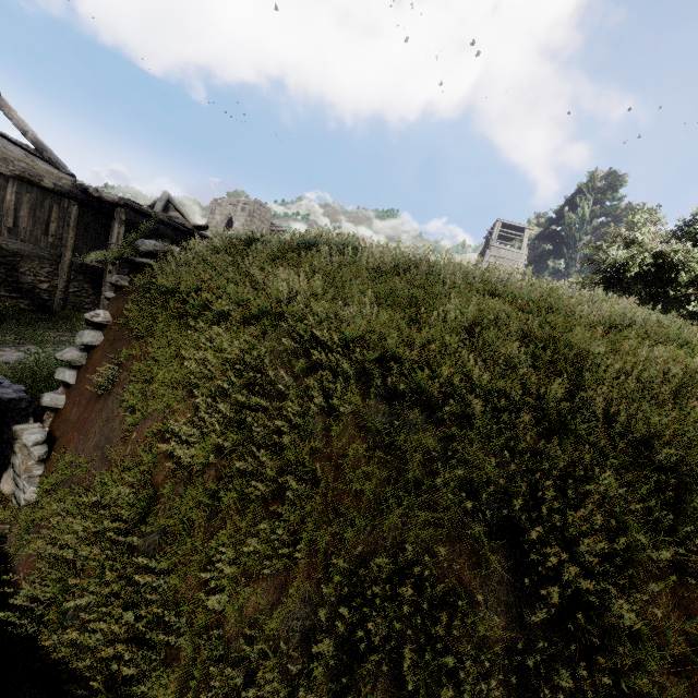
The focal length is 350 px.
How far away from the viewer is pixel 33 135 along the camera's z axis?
44.8 ft

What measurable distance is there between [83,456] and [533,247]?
1796 inches

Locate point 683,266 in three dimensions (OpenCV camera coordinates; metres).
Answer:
(8.96, -2.21, 9.36)

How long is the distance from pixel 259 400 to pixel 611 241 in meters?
14.2

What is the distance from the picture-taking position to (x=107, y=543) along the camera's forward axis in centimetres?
205

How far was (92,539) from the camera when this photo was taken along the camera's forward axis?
2.09 m

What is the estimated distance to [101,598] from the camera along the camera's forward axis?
1.94 m

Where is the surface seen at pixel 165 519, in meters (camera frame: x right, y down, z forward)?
(-1.08, 1.00, 2.04)

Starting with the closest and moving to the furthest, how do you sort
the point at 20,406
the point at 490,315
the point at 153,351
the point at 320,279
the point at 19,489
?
the point at 490,315 < the point at 320,279 < the point at 153,351 < the point at 19,489 < the point at 20,406

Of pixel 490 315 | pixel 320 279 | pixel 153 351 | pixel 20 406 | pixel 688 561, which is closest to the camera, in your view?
pixel 688 561

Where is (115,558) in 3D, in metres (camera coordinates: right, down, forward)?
(-1.35, 1.21, 2.01)

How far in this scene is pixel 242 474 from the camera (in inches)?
84.7

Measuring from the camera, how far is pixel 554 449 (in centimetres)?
177

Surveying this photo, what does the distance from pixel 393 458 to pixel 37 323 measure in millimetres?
13204

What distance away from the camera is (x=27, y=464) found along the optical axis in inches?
143

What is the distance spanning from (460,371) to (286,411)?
3.84ft

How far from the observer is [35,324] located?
35.4 feet

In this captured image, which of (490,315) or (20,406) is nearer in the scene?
(490,315)

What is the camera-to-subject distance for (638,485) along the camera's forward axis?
5.31 ft

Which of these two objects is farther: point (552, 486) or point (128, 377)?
point (128, 377)

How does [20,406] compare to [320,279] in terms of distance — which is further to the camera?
[20,406]

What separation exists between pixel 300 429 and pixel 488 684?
4.79 feet

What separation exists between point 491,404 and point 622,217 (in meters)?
37.4
